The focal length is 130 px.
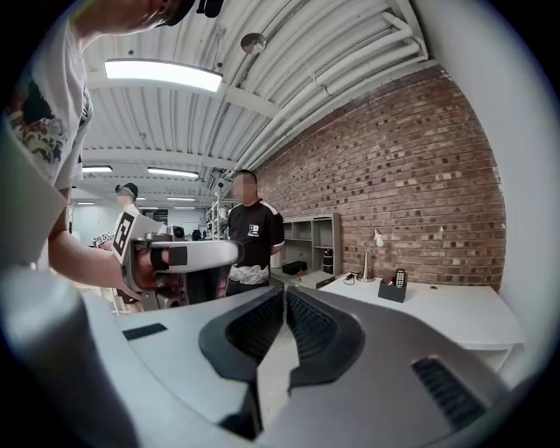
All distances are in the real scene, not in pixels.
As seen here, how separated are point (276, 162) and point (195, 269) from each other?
7.728 feet

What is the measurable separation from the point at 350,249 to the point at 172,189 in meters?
5.563

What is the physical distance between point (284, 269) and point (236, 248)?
4.308 ft

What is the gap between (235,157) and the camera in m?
2.990

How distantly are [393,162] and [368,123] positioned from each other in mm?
474

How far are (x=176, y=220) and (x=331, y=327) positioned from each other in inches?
225.18

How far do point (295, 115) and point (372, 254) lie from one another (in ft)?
5.671

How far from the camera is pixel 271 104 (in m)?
1.460

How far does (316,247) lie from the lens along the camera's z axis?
52.73 inches

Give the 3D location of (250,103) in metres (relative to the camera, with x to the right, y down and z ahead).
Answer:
(-0.414, -1.537, 1.345)

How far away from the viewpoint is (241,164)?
99.35 inches

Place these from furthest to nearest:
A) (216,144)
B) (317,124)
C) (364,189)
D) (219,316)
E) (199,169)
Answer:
1. (199,169)
2. (216,144)
3. (317,124)
4. (364,189)
5. (219,316)

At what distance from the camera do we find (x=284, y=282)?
1.249m

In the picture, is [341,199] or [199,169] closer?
[341,199]

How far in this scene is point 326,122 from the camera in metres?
1.352

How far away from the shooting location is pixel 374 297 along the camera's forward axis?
673 millimetres

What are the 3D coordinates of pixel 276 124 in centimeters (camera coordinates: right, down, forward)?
(-7.8, -128.1, 149.7)

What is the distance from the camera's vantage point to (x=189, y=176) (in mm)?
2851

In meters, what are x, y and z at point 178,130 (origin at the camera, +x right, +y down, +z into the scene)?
(-1.905, -1.684, 1.755)

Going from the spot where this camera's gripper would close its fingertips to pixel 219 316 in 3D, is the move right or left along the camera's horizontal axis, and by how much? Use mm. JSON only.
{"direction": "left", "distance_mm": 28}

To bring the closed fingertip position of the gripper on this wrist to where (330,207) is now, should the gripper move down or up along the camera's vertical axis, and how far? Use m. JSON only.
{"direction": "up", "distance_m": 0.219}

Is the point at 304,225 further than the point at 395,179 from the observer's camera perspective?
Yes

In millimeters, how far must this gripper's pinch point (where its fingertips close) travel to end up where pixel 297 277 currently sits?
1198

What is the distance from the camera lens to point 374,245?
1.006 m

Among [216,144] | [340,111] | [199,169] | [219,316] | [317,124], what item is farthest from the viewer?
[199,169]

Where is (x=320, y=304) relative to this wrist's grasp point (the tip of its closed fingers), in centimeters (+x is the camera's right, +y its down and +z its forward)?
(3.1, 0.0, -2.9)

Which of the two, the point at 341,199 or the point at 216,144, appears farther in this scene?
the point at 216,144
